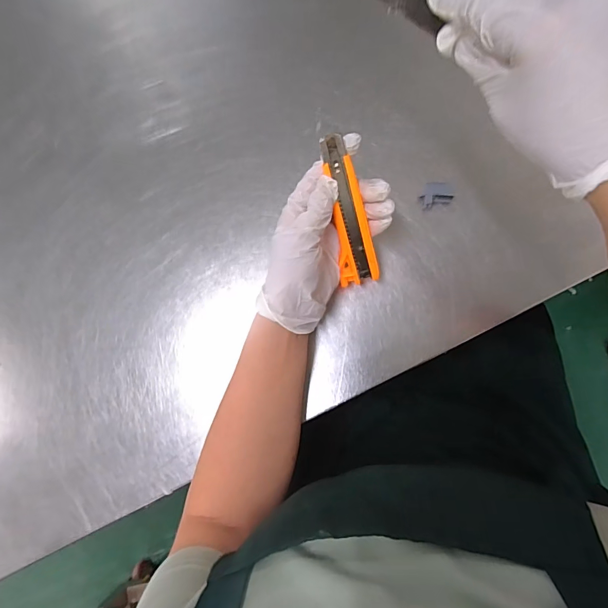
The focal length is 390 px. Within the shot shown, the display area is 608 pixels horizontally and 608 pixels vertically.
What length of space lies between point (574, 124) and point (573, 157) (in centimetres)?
1.6

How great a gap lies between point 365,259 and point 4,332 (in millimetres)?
407

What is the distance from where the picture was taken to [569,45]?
0.17 meters

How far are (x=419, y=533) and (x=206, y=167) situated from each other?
411 mm

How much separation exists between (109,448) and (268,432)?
0.19 meters

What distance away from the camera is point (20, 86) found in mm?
489

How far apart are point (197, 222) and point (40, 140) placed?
22.9 cm

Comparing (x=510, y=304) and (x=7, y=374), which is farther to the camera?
(x=7, y=374)

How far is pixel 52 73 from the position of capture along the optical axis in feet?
1.61

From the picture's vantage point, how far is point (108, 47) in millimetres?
492

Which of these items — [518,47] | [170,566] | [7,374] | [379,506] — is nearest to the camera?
[518,47]

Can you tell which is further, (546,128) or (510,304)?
(510,304)

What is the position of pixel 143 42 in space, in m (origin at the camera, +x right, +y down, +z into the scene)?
(-0.201, -0.327, 0.487)

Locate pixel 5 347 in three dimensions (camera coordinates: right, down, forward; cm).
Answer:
(-33.5, 4.9, 43.7)

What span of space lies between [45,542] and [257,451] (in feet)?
0.87

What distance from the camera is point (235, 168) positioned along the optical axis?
1.466 ft

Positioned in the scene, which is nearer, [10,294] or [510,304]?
[510,304]

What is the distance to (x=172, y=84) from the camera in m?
0.47

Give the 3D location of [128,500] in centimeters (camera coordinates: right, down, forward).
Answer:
(-18.0, 20.1, 40.0)

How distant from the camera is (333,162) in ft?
1.06

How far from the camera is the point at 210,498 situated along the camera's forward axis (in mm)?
333

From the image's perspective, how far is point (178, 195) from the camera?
451 millimetres

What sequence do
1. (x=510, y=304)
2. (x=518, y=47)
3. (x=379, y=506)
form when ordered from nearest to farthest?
(x=518, y=47), (x=379, y=506), (x=510, y=304)
